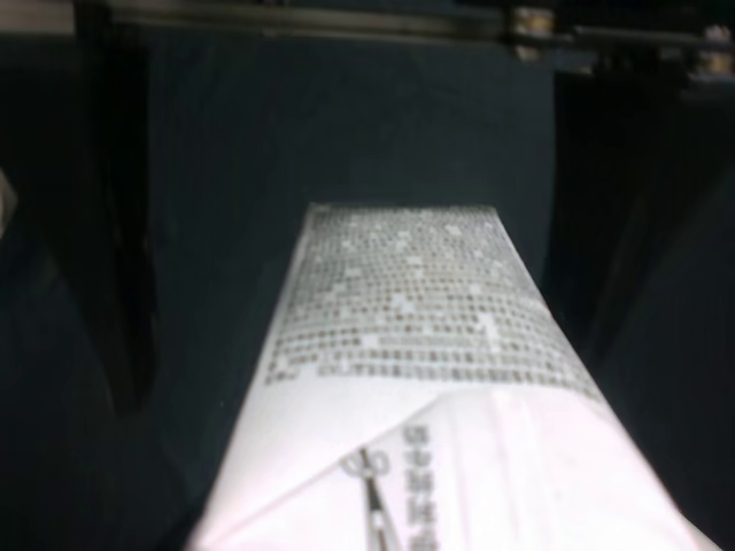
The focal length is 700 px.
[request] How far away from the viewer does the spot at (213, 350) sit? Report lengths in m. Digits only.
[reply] 0.41
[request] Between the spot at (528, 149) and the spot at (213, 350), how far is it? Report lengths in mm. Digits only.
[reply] 265
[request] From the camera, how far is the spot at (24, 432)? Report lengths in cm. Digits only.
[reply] 37
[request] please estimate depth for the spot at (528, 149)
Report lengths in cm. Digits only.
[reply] 51
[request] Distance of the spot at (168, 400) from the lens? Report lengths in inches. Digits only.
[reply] 15
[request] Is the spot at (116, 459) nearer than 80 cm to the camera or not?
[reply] Yes
